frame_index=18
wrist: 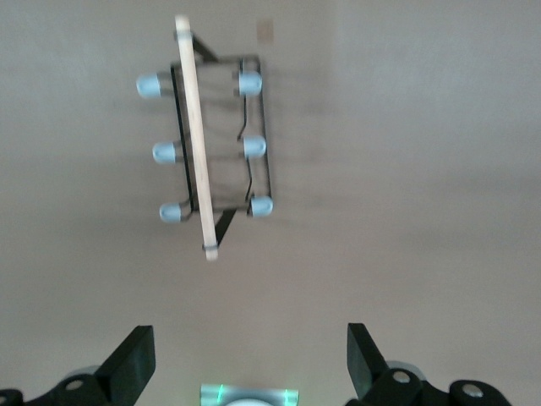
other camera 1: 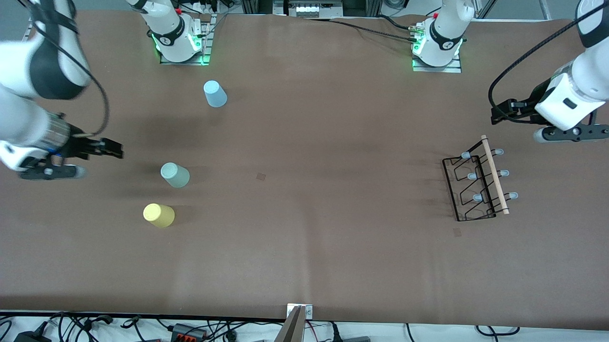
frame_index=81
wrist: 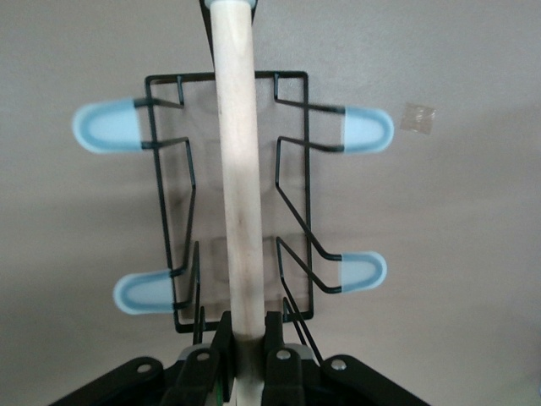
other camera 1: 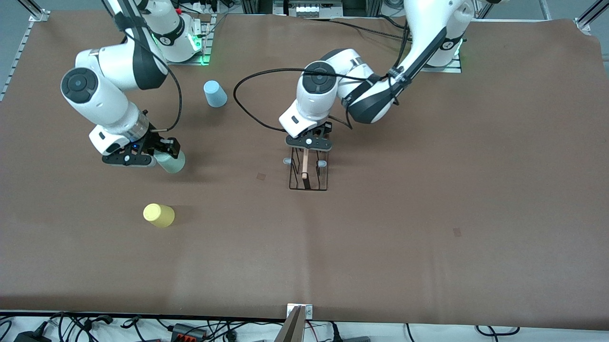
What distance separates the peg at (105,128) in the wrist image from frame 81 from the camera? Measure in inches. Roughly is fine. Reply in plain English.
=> That's 5 inches.
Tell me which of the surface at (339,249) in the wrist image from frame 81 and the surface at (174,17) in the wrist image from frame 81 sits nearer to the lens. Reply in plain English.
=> The surface at (174,17) in the wrist image from frame 81 is in front.
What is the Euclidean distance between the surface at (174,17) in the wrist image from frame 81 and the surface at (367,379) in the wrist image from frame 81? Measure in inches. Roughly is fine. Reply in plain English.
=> 11 inches or so.
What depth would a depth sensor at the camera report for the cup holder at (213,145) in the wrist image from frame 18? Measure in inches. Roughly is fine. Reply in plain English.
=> It's roughly 20 inches from the lens.
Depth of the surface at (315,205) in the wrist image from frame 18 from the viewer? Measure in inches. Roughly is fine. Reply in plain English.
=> Estimated at 21 inches.
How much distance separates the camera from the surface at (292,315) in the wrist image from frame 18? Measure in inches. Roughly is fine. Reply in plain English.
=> Roughly 24 inches.
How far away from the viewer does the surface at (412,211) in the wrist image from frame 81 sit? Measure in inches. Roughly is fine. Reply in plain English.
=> 13 inches, roughly.
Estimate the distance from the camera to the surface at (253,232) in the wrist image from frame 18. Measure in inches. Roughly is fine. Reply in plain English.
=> Roughly 22 inches from the viewpoint.
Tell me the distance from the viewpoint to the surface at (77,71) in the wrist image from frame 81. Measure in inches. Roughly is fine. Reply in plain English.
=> 11 inches from the camera.
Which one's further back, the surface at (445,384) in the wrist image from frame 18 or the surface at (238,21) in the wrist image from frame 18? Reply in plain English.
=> The farther one is the surface at (445,384) in the wrist image from frame 18.
